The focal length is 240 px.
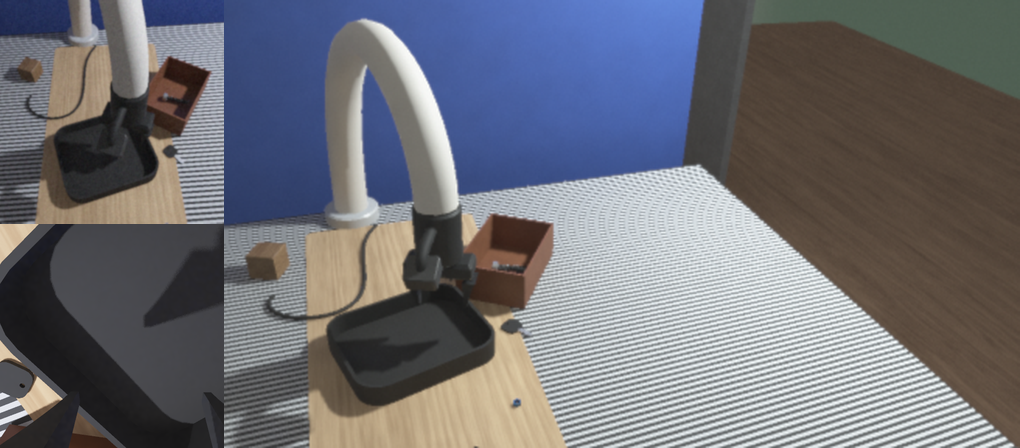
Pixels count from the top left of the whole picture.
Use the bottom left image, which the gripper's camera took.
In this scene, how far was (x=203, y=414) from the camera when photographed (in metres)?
0.177

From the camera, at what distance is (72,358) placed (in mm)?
169

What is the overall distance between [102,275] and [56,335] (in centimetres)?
5.1

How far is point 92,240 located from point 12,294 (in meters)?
0.055

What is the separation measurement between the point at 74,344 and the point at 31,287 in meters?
0.044

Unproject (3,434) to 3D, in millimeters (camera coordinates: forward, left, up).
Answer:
(192, 82, -76)

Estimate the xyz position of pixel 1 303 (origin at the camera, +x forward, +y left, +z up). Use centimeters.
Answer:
(13.2, 5.7, 1.7)

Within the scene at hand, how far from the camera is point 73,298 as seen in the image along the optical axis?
0.151 metres

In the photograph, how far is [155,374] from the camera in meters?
0.167

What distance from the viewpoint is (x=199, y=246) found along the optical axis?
13.2cm

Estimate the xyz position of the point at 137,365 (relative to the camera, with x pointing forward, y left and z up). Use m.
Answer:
(0.166, -0.018, -0.021)

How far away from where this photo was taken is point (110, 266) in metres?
0.142

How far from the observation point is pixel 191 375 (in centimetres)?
16.5

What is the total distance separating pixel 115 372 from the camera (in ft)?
0.557

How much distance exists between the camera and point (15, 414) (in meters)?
0.199
